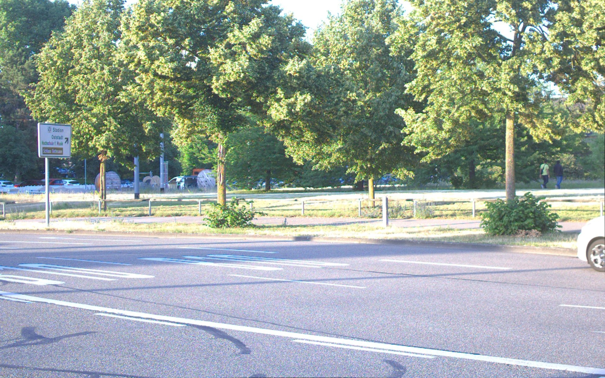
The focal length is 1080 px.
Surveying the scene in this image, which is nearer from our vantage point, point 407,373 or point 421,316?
point 407,373

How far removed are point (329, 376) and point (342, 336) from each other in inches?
89.5

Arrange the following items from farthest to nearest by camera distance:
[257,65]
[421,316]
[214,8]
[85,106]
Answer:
[85,106]
[214,8]
[257,65]
[421,316]

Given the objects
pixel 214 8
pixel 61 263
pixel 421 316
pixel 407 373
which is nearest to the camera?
pixel 407 373

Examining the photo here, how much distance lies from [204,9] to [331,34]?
8.16 metres

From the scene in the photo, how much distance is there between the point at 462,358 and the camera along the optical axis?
9.42 metres

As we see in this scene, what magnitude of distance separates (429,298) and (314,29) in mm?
20654

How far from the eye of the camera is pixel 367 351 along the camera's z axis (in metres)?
9.64

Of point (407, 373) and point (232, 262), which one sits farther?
point (232, 262)

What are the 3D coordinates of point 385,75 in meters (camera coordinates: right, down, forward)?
(2.98, -3.86, 38.05)

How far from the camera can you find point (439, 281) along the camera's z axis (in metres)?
16.6

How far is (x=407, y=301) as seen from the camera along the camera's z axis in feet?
45.0

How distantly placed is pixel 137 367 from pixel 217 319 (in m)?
3.03

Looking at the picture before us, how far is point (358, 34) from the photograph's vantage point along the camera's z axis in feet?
127

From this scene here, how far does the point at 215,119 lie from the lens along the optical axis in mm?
33552

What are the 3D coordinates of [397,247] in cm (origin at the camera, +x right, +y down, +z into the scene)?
(226, 145, 2512)

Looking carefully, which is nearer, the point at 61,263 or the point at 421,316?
the point at 421,316

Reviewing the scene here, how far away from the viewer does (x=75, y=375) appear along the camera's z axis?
27.9 feet

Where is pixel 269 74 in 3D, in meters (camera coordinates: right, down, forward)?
(-0.92, -3.33, 32.58)

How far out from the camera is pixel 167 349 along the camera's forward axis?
32.0ft

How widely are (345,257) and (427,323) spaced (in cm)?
1053

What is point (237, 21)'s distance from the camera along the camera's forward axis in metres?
32.5

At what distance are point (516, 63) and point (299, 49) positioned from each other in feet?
30.6
